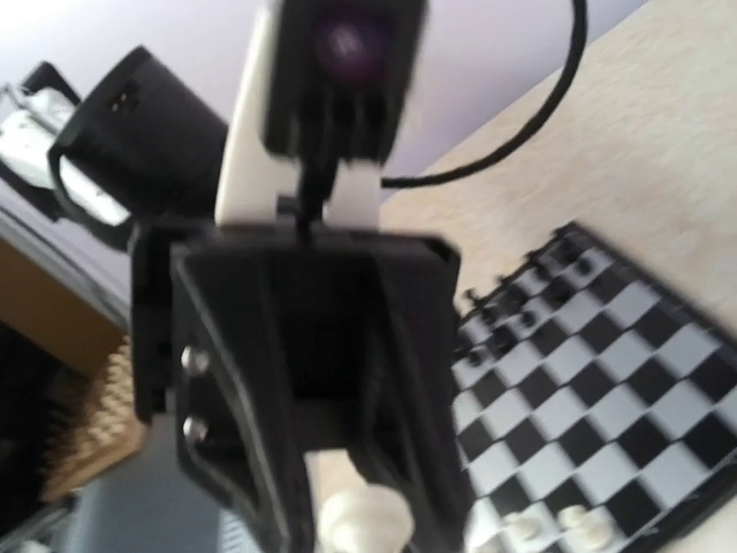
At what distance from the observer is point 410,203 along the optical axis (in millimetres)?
781

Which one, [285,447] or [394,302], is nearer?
[285,447]

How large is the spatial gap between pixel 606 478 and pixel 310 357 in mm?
275

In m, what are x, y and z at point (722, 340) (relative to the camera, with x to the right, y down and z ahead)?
(0.240, 0.042, 0.354)

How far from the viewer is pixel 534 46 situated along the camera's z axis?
2.456 ft

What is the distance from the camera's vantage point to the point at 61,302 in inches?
80.93

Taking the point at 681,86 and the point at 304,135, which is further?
the point at 681,86

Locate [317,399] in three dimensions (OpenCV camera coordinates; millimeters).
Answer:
(-14, 37, 175)

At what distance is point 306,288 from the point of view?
0.522ft

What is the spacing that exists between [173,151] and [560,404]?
32.6cm

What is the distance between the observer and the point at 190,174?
0.723 ft

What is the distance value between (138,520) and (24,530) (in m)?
0.34

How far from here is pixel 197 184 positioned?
22.2cm

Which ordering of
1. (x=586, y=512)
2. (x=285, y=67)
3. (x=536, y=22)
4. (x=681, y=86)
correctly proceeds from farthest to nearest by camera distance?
(x=536, y=22), (x=681, y=86), (x=586, y=512), (x=285, y=67)

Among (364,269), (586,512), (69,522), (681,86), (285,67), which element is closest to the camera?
(285,67)

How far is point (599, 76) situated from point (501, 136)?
5.69 inches

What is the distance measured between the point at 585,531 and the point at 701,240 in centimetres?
25.6

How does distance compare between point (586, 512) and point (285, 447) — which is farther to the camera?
point (586, 512)

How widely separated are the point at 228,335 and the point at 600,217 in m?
0.48

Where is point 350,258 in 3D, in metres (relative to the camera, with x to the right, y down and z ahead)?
(-0.003, -0.005, 0.160)

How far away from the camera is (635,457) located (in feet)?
1.14

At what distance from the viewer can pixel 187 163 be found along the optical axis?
21.9 cm

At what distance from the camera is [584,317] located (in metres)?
0.45
